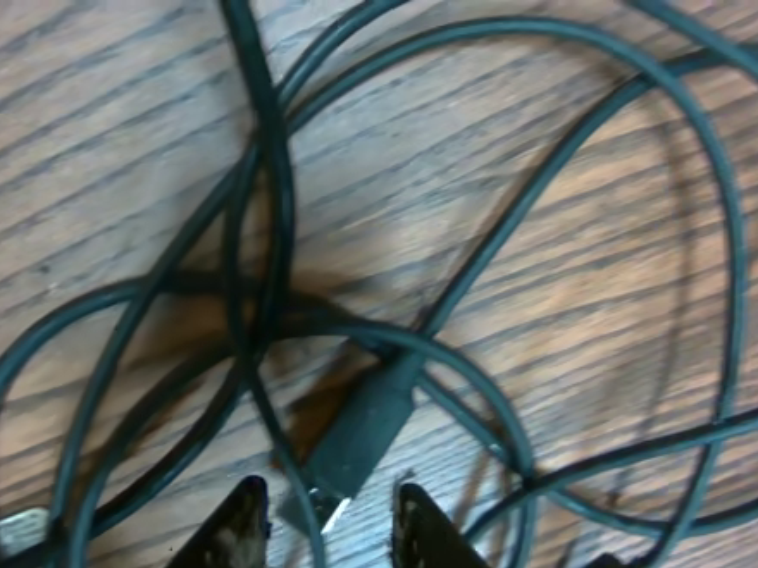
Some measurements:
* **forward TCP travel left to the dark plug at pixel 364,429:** 1 inch
